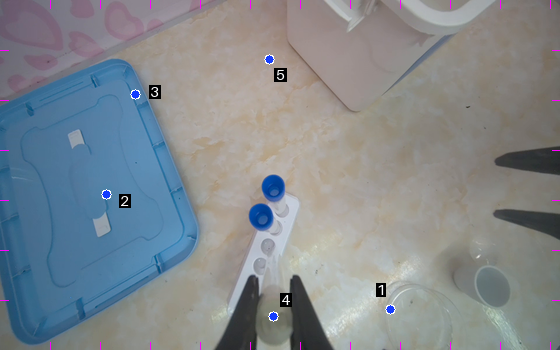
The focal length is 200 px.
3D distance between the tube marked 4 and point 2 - 32.4 centimetres.
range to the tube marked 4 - 7.2 centimetres.
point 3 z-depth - 32.9 centimetres.
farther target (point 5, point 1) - Point 5.
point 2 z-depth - 28.6 centimetres.
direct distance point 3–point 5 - 23.6 centimetres.
